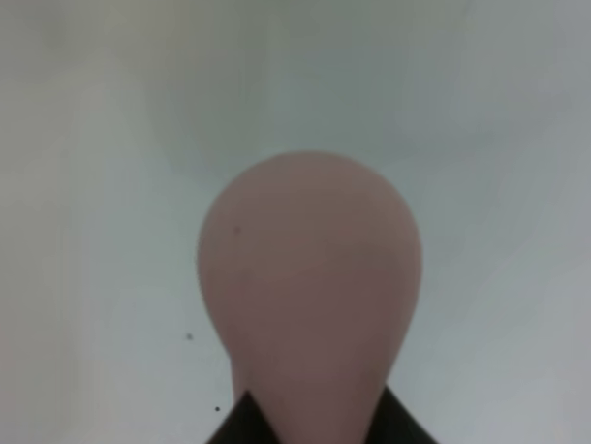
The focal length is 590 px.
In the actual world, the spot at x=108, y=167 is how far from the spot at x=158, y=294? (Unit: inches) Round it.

About 2in.

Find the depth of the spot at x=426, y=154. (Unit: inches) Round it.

About 9in.

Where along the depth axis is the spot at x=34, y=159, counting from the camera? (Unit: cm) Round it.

About 23cm.

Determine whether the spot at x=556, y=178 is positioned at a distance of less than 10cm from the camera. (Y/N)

N.

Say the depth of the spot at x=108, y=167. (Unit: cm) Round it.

About 23cm.

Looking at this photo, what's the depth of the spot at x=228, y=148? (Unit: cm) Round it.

About 23cm.

